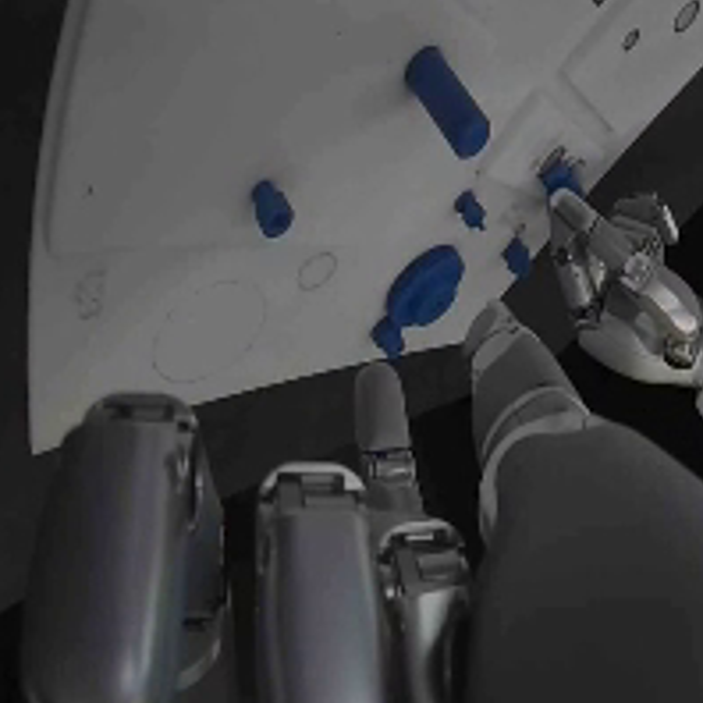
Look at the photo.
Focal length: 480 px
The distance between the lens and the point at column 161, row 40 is 12.6 centimeters.
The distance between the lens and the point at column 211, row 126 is 15.5 centimeters.
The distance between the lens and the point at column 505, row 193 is 31.1 centimeters.
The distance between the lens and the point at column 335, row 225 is 22.7 centimeters.
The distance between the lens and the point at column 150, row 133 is 14.4 centimeters.
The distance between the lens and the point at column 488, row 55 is 19.0 centimeters.
